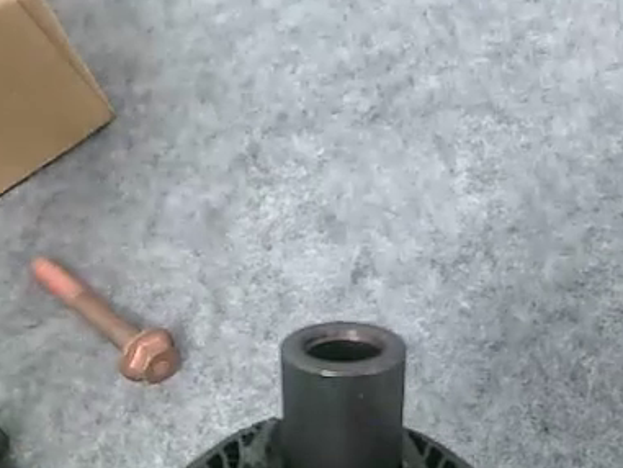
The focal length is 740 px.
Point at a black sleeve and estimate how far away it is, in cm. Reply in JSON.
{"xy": [342, 414], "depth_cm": 10.0}
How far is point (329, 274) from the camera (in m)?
0.263
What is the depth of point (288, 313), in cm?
26.0
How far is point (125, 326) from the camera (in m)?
0.258
